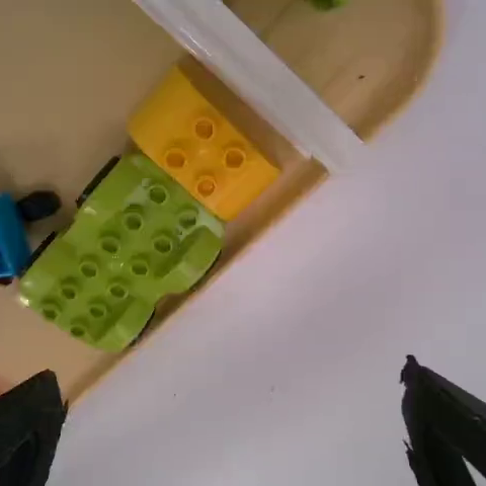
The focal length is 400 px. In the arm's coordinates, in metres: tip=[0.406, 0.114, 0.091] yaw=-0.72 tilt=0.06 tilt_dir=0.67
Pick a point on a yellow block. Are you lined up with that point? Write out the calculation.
Yellow block: pixel (176, 127)
Where the gripper would land: (230, 231)
Error right in the picture: about -0.021 m
Error up in the picture: about 0.051 m
Picture right, in the arm's axes = (cos(yaw), sin(yaw)) = (cos(-0.72), sin(-0.72)) = (0.752, -0.659)
Picture up, in the arm's axes = (-sin(yaw), cos(yaw)) = (0.659, 0.752)
Move = error right * picture right + error up * picture up = -0.021 * (0.752, -0.659) + 0.051 * (0.659, 0.752) = (0.018, 0.052) m
Goal = tip + move = (0.406, 0.114) + (0.018, 0.052) = (0.424, 0.166) m
Length of the move = sqrt(0.018^2 + 0.052^2) = 0.055 m
Lined up (within 0.02 m)? 0.055 >= 0.02, so no
